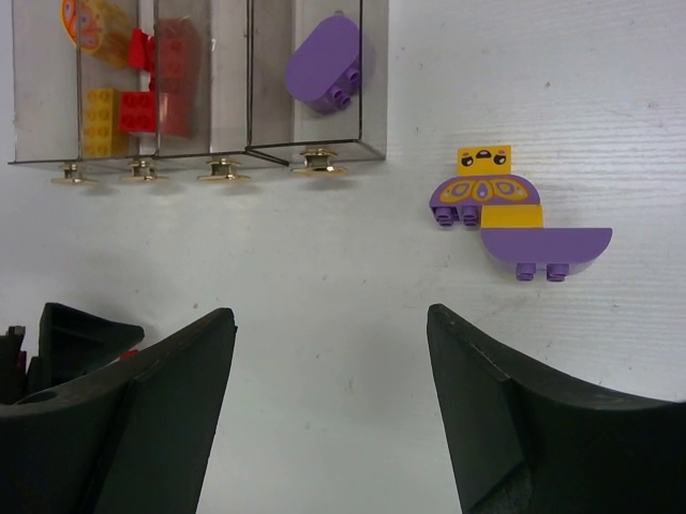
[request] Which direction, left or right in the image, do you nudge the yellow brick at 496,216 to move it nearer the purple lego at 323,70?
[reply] left
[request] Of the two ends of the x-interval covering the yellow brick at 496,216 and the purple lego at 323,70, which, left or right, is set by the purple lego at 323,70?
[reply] left
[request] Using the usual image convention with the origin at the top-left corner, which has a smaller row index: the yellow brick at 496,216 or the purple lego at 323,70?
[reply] the purple lego
